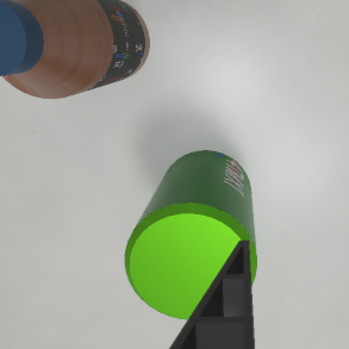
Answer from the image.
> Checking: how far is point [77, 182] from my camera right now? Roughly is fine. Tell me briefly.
The depth at point [77, 182] is 0.33 metres.
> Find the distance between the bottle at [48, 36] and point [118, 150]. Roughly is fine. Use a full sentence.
As the crow flies, the bottle at [48, 36] to point [118, 150] is 0.15 metres.
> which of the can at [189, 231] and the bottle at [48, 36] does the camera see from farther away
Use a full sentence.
Depth comparison of the can at [189, 231] and the bottle at [48, 36]: the farther is the can.
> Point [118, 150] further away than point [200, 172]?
Yes.
